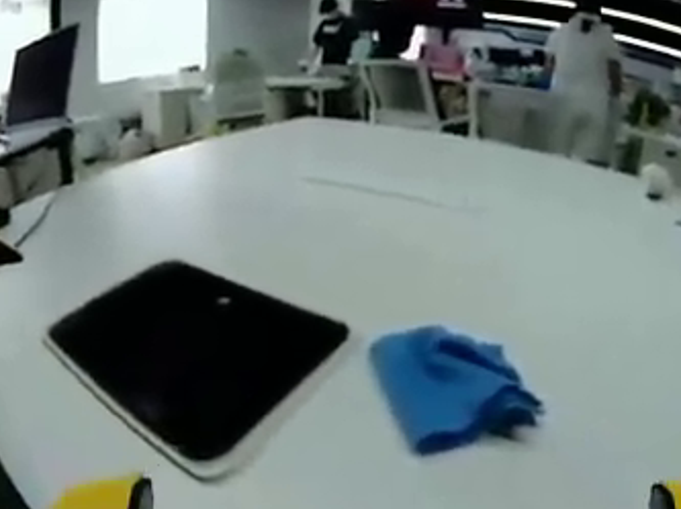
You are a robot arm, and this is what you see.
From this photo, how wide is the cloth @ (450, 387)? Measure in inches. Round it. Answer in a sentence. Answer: The cloth @ (450, 387) has a width of 3 inches.
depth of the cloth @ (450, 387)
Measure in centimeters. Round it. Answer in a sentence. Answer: Relative to the camera, the cloth @ (450, 387) sits at a depth of 26 centimeters.
